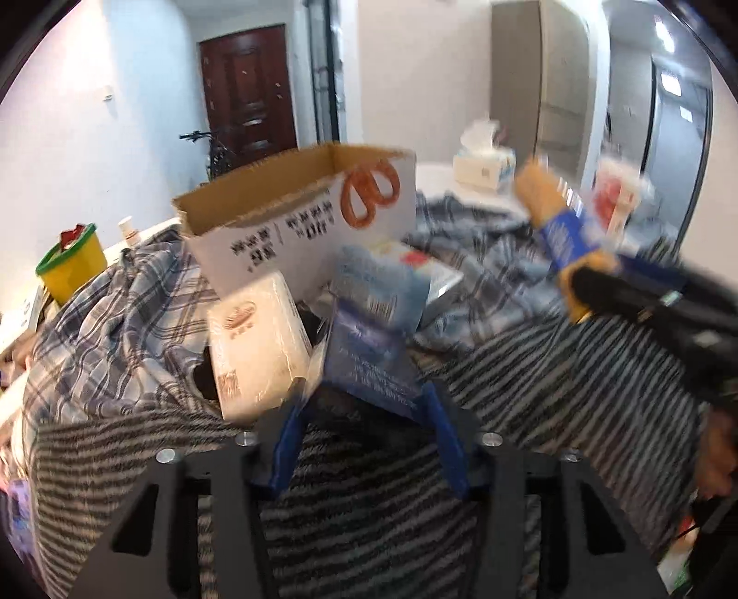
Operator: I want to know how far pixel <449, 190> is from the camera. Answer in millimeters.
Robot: Maybe 447 millimeters.
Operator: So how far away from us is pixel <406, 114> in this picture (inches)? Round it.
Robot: It's 54 inches away.
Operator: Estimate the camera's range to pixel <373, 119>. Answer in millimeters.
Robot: 1342 millimeters or so.
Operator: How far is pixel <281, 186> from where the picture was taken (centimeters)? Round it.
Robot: Its depth is about 29 centimeters.
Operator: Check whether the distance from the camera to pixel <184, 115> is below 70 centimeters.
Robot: No.
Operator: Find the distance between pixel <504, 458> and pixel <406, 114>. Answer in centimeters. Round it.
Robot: Estimated: 179 centimeters.
